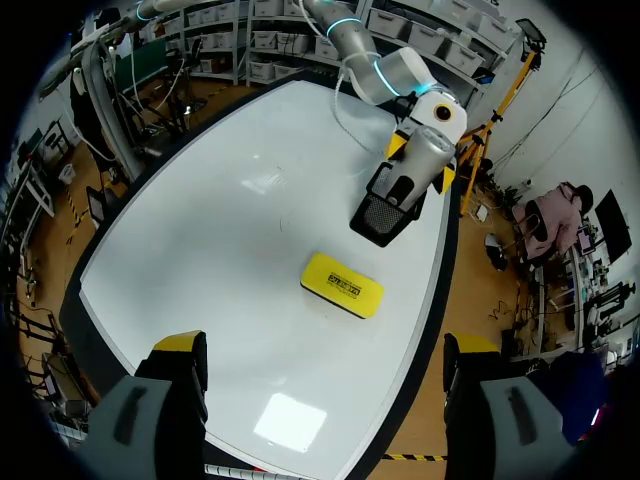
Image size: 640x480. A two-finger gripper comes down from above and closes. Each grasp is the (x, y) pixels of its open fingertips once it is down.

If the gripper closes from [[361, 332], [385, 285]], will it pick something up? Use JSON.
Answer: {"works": false, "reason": "off_balance"}

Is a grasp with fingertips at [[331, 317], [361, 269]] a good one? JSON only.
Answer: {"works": true}

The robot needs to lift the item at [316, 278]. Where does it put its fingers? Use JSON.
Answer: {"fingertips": [[335, 316], [355, 269]]}

